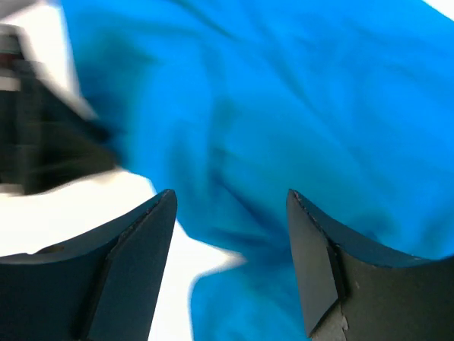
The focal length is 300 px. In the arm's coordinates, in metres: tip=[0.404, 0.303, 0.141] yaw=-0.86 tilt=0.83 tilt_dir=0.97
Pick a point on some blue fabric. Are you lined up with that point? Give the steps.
Blue fabric: at (240, 90)
Going straight down, the gripper lands at: (271, 170)
Offset right in the picture ≈ -0.029 m
Offset up in the picture ≈ 0.069 m
Picture right, in the arm's axes = (cos(yaw), sin(yaw)) = (cos(-0.86), sin(-0.86)) = (0.652, -0.758)
Picture up, in the arm's axes = (-sin(yaw), cos(yaw)) = (0.758, 0.652)
Move = offset right · picture right + offset up · picture up = -0.029 · (0.652, -0.758) + 0.069 · (0.758, 0.652) = (0.033, 0.067) m
Target = tip + move = (0.404, 0.303) + (0.033, 0.067) = (0.437, 0.370) m
Distance to move = √(0.033² + 0.067²) = 0.075 m
Lined up (within 0.02 m)? 0.075 ≥ 0.02, so no
